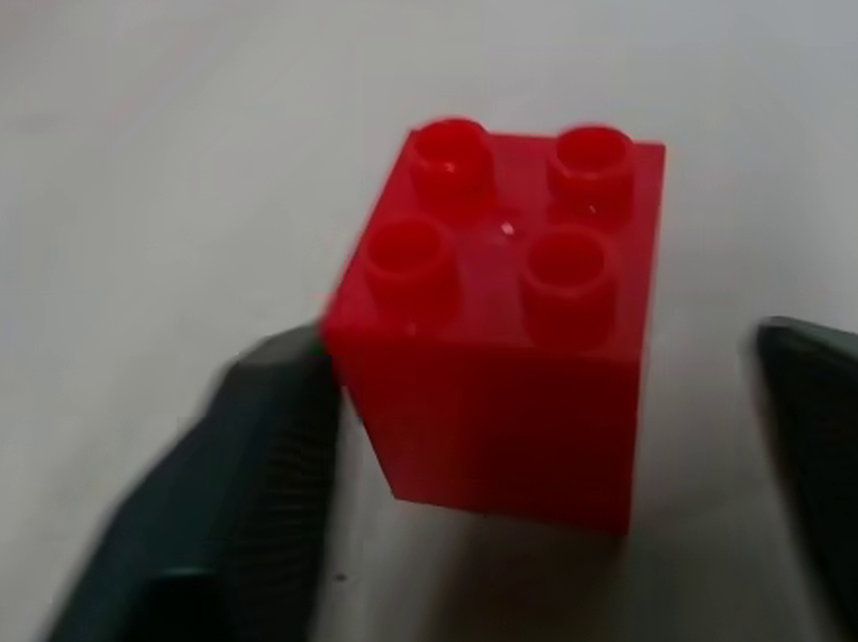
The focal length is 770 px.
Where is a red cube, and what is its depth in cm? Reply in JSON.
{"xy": [484, 324], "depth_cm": 7.3}
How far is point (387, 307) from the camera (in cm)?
7.5
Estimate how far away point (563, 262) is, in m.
0.075
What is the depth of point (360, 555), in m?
0.093
